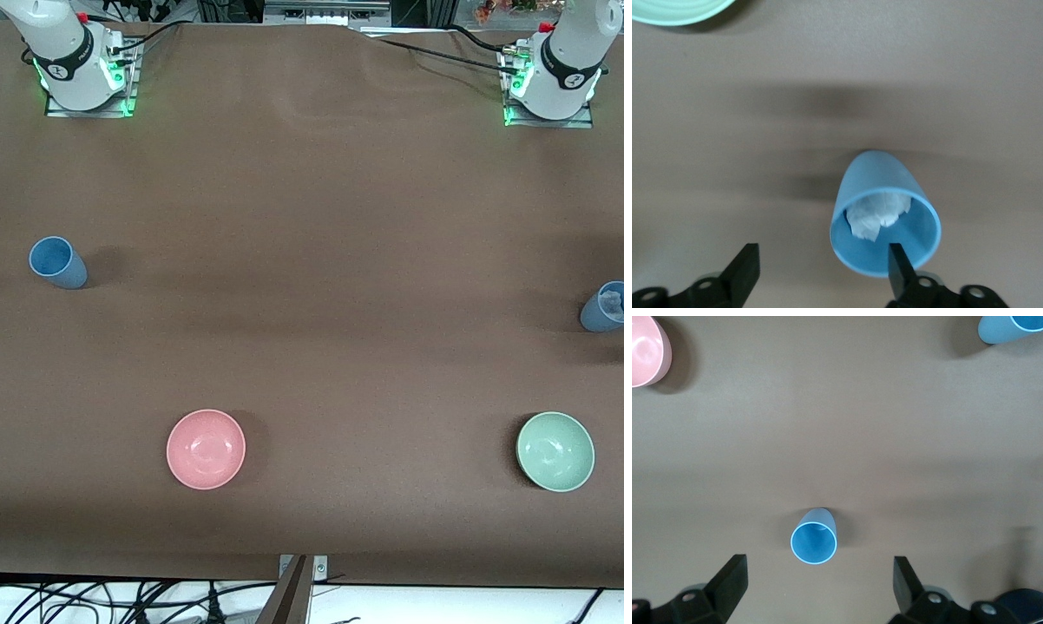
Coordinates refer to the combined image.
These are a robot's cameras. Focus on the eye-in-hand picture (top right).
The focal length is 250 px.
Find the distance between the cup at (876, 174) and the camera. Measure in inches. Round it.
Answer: 8 inches
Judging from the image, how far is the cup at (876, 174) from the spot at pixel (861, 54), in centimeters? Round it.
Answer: 11 centimeters
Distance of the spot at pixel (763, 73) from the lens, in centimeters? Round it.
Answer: 24 centimeters
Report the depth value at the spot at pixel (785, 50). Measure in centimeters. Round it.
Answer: 23 centimeters
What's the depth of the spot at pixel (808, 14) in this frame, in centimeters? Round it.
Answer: 22 centimeters
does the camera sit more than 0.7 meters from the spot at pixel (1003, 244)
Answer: No
